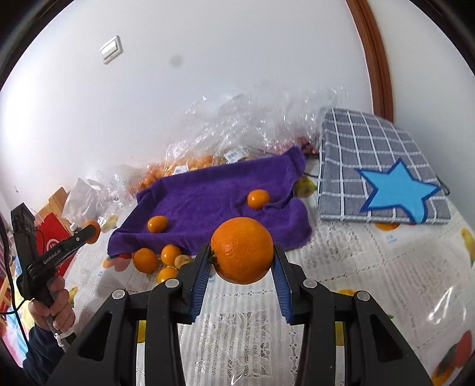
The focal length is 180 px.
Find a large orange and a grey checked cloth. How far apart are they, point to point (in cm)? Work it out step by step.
Large orange: at (241, 244), depth ≈ 10.4 cm
Grey checked cloth: at (356, 139), depth ≈ 30.8 cm
Offset across the image ≈ 28.5 cm
Depth offset = 30.8 - 10.4 = 20.4 cm
Total distance = √(offset across the image² + depth offset²) = √(28.5² + 20.4²) = 35.0 cm
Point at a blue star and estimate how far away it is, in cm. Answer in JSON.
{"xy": [394, 188], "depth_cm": 21.0}
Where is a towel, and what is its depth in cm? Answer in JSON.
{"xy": [198, 200], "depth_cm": 37.2}
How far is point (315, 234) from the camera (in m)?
0.23
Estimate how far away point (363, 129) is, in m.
0.31
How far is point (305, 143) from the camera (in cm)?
36.8
